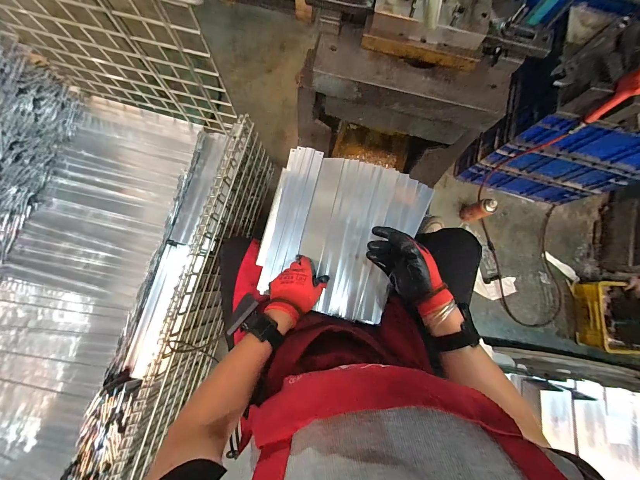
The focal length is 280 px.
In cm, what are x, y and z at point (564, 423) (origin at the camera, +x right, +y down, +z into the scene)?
(58.1, 43.6, 67.3)

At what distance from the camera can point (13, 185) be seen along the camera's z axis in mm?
665

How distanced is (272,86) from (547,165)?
1.140 meters

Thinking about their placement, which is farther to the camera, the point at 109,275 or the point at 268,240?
the point at 109,275

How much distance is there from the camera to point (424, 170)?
33.06 inches

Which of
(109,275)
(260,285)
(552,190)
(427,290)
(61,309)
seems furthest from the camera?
(552,190)

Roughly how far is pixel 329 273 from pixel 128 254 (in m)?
0.782

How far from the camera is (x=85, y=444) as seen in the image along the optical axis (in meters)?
0.617

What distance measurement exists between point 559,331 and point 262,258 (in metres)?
1.267

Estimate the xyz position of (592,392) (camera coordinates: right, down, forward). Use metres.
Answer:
(0.715, 0.401, 0.742)

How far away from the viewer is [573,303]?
3.759 ft

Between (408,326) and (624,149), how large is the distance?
2.941 ft

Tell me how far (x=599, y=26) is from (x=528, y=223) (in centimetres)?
73.5

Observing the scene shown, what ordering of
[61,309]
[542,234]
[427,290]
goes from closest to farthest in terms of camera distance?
1. [427,290]
2. [61,309]
3. [542,234]

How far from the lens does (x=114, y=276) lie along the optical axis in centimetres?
94.9

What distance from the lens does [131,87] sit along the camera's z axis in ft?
2.332

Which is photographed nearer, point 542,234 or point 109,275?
point 109,275

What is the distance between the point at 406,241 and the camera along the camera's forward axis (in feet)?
1.489

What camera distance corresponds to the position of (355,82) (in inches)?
20.77

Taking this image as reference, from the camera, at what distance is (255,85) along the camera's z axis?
4.176 feet

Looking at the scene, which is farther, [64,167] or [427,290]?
[64,167]

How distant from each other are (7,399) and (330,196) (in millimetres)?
1001

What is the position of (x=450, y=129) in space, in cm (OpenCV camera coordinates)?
(27.7, -23.4, 60.1)
